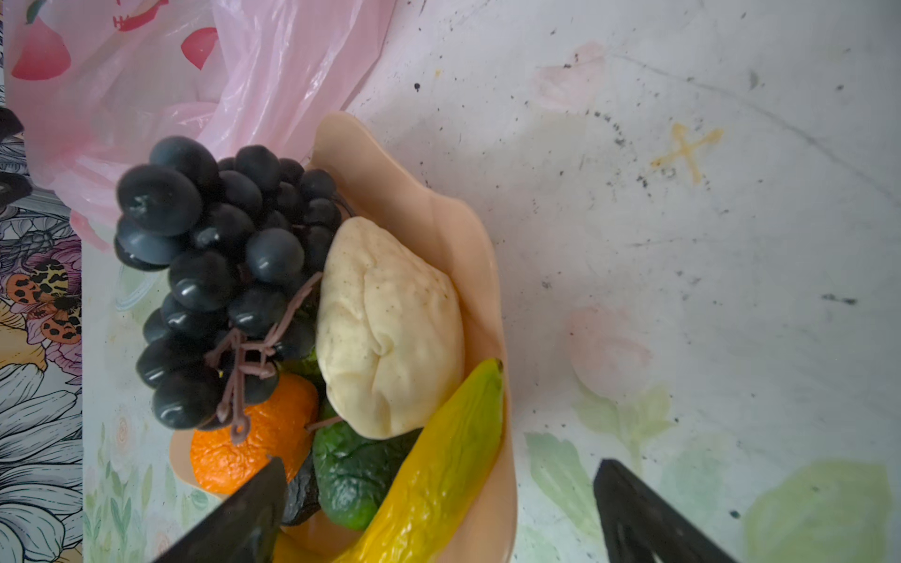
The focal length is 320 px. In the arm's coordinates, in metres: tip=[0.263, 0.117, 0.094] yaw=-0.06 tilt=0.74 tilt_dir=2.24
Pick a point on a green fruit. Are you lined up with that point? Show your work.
Green fruit: at (355, 462)
Where the gripper would land if lowered vertically: (452, 465)
Offset right in the image ~ -0.053 m
Offset up in the image ~ -0.014 m
Image right, in the arm's axes = (cos(yaw), sin(yaw)) = (cos(-0.06), sin(-0.06)) = (0.998, -0.060)
Image up, in the arm's axes = (-sin(yaw), cos(yaw)) = (0.060, 0.998)
Move = offset right * image right + offset up * image up = -0.053 * (0.998, -0.060) + (-0.014) * (0.060, 0.998) = (-0.054, -0.011) m
Goal = tip + move = (0.263, 0.117) + (-0.054, -0.011) = (0.209, 0.106) m
Distance to move = sqrt((-0.054)**2 + (-0.011)**2) = 0.055 m
Lined up (within 0.02 m)? 0.055 >= 0.02, so no
